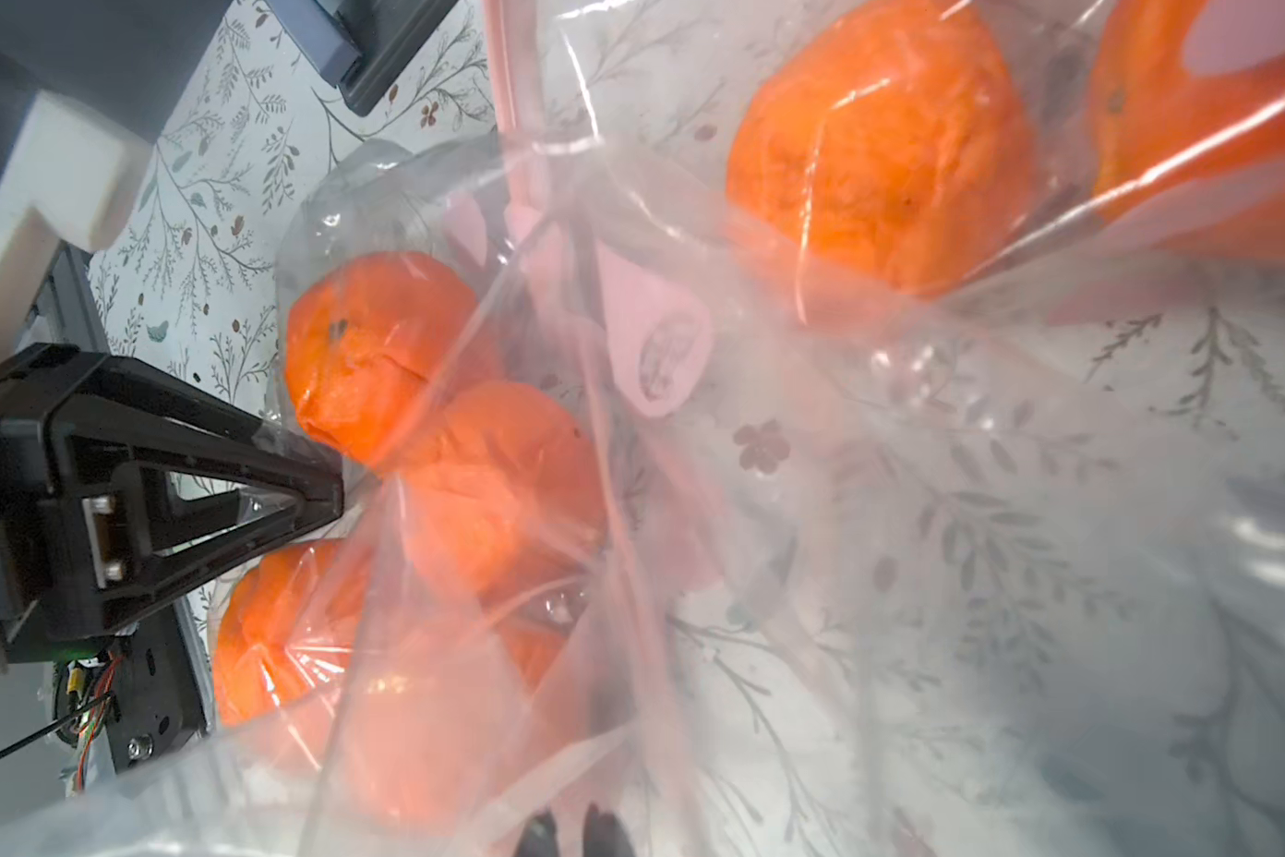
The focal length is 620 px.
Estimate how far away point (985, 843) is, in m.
0.150
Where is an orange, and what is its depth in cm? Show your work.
Position in the image: (375, 326)
Edges: (296, 413), (466, 285)
Span in the image = sqrt((466 - 296)**2 + (413 - 285)**2) = 213 px
Real span ~ 6.8 cm
Depth = focal length * real span / span in the image = 620 * 6.8 / 213 = 19.8 cm
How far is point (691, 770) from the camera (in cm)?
18.9
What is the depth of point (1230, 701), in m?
0.133
